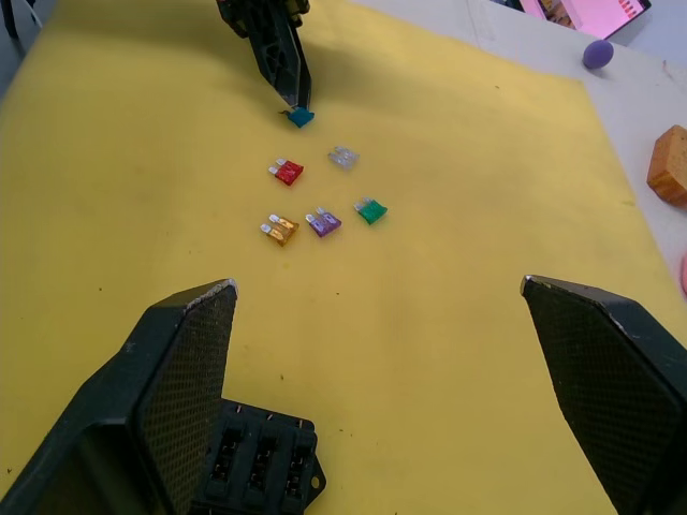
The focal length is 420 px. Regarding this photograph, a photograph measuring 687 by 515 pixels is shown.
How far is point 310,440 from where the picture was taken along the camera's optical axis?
183 millimetres

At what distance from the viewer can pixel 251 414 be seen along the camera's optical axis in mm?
183

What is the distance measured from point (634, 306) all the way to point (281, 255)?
0.20 m

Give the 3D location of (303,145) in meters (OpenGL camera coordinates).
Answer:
(-0.029, 0.079, -0.301)

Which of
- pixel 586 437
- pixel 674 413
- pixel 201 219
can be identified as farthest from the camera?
pixel 201 219

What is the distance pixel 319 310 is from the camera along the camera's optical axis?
0.24m

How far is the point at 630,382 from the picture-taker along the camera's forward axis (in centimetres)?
6.6

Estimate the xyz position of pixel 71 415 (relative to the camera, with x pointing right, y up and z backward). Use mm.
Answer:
(-38, -22, -57)

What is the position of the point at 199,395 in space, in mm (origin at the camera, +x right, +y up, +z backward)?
(-27, -26, -77)

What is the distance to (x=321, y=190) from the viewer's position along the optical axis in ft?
0.94

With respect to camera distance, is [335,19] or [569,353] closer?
[569,353]

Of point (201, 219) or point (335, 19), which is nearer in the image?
point (201, 219)

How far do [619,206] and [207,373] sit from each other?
439 mm

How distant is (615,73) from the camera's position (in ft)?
1.84

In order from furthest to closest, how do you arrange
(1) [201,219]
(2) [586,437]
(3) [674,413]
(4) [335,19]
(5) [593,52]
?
(5) [593,52]
(4) [335,19]
(1) [201,219]
(2) [586,437]
(3) [674,413]

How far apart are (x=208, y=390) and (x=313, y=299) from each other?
0.535 ft

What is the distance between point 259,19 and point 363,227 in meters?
0.16

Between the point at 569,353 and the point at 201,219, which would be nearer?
the point at 569,353

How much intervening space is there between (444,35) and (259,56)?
0.867ft

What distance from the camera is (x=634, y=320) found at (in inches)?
2.75

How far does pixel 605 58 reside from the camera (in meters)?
0.53

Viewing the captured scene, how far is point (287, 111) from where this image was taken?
308mm
